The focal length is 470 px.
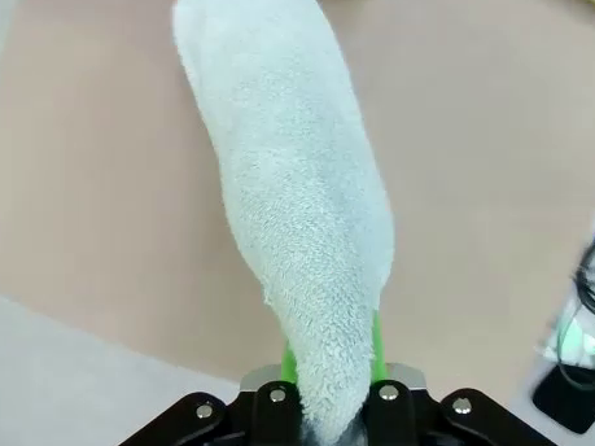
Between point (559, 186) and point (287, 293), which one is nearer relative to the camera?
point (287, 293)

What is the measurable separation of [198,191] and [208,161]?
0.026 metres

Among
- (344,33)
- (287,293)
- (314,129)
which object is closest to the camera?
(287,293)

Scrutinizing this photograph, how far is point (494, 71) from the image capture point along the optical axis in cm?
37.6

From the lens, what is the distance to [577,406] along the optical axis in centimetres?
143.1

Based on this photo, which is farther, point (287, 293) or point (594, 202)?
point (594, 202)

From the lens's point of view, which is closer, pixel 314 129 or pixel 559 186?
pixel 314 129

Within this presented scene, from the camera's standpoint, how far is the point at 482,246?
0.414 meters

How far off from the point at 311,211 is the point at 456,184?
0.983 ft

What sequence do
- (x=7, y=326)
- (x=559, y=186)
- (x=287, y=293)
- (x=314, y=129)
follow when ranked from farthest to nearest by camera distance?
(x=7, y=326) → (x=559, y=186) → (x=314, y=129) → (x=287, y=293)

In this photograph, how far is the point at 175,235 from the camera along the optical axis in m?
0.399

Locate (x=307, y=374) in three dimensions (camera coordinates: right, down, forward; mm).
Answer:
(2, 38, 114)

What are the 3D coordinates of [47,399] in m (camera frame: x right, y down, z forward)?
(-0.873, 0.611, 1.393)

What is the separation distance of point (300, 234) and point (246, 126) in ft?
0.156

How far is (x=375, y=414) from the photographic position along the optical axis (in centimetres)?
10.3

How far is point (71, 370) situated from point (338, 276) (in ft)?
5.003

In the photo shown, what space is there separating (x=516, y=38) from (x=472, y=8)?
50mm

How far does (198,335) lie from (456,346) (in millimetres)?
250

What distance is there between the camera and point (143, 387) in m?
1.386

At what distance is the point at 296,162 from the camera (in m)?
0.142

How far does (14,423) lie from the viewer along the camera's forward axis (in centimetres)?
141.3

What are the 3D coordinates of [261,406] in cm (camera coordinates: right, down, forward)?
(-0.9, 4.4, 10.7)

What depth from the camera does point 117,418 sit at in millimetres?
1414
